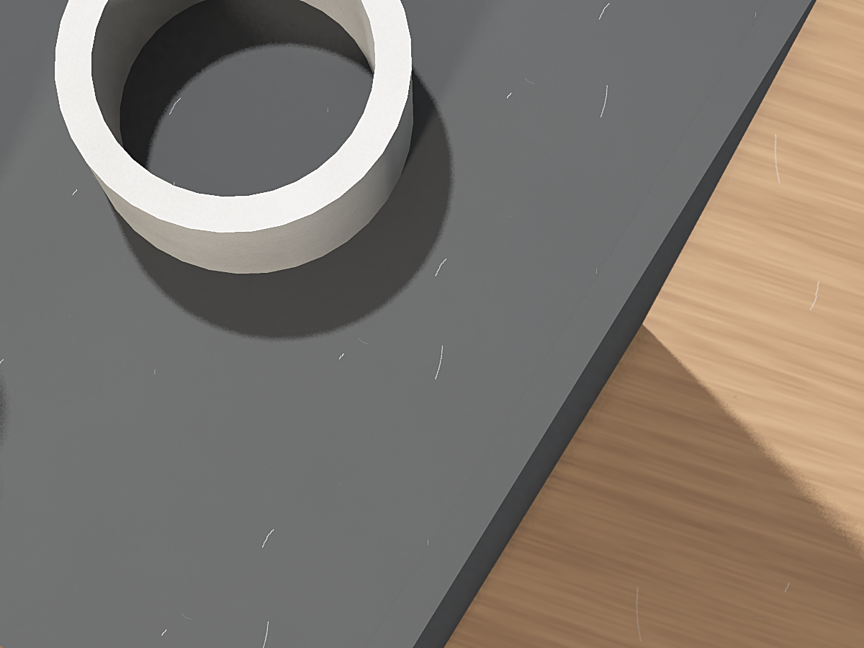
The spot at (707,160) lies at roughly 55.7 cm from the camera.
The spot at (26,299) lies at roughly 55.0 cm from the camera.
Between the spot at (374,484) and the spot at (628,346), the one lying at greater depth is the spot at (628,346).
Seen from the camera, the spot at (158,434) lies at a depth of 54.2 cm.
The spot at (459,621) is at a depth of 109.5 cm.
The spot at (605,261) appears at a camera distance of 55.2 cm.
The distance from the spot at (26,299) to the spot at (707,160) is 20.0 cm.
